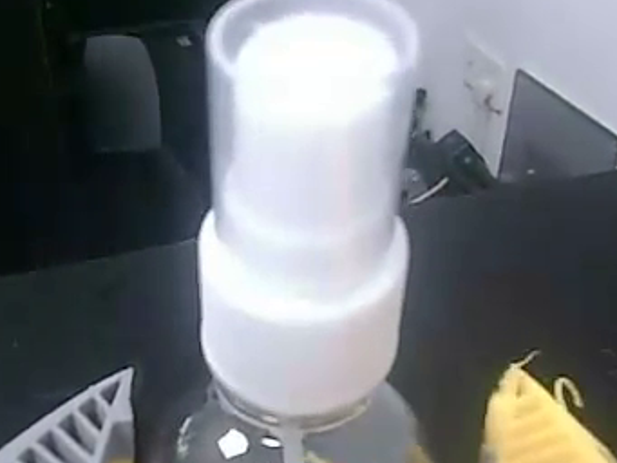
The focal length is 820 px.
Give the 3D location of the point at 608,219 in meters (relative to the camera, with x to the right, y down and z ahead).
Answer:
(0.126, -0.005, 0.359)

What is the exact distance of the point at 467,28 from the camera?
4.120 ft

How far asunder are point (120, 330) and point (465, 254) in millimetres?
143

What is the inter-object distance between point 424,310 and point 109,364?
11.8cm

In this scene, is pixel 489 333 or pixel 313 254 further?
pixel 489 333

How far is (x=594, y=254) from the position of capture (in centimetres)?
34.1

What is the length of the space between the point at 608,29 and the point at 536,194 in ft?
2.158

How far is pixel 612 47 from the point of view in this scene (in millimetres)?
954

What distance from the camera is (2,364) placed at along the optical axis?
0.936 ft

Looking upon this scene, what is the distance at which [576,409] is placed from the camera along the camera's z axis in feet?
0.878

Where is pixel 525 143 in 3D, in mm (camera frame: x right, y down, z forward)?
(303, -122, 1192)

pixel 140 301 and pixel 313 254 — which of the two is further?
pixel 140 301

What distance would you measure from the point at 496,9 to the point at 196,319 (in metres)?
0.968

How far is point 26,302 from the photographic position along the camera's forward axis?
0.314 metres

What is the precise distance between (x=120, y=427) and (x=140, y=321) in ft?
0.651

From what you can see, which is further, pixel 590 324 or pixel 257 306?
pixel 590 324

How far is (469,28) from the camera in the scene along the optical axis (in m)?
1.250

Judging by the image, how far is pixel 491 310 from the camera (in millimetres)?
313

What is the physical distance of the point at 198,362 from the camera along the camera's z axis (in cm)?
28.9

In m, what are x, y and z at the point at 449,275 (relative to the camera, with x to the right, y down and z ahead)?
(0.055, 0.018, 0.330)

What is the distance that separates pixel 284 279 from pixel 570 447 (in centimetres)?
4.2
